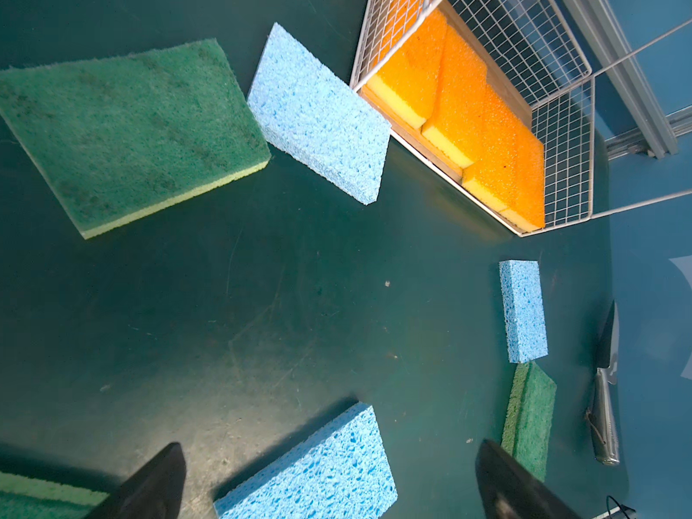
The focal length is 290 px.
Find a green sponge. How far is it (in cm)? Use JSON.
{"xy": [138, 131], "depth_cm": 15.2}
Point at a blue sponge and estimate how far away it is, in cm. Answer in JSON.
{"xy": [316, 120], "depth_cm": 21.7}
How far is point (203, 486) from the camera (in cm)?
17.1
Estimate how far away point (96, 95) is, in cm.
14.4
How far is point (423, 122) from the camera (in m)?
0.262
